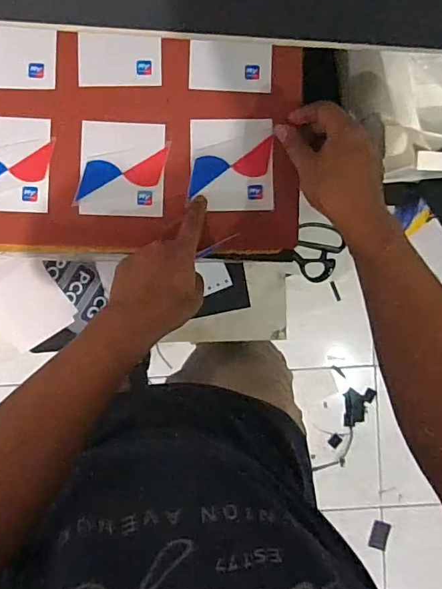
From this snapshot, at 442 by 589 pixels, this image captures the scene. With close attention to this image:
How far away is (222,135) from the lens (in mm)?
483

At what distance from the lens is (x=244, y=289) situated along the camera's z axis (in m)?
0.652

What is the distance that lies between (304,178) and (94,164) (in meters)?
0.217

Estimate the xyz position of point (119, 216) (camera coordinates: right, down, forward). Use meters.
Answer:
(-0.111, -0.087, 0.472)

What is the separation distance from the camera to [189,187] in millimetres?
483

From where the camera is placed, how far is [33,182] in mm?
450

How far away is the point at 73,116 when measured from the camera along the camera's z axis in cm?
44.8

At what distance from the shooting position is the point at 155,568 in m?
0.272

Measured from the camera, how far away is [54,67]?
0.440m

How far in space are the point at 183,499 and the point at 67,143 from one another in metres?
0.351

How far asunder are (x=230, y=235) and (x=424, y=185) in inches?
16.92

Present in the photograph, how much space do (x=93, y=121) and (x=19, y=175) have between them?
0.323ft

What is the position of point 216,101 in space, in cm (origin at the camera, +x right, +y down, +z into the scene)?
(-0.6, -21.4, 47.8)

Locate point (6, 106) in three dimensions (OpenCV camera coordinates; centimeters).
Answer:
(-22.9, -20.3, 43.8)

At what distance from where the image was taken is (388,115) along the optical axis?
19.21 inches

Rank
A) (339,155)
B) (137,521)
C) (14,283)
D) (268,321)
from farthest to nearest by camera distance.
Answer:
(268,321) → (14,283) → (339,155) → (137,521)

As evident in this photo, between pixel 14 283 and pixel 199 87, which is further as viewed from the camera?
pixel 14 283

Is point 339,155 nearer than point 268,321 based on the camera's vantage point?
Yes

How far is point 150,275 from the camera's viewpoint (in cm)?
39.5

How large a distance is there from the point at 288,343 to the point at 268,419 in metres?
0.919

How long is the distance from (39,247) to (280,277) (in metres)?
0.334

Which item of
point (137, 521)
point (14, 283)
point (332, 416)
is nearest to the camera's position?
point (137, 521)

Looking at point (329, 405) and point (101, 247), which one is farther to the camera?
point (329, 405)
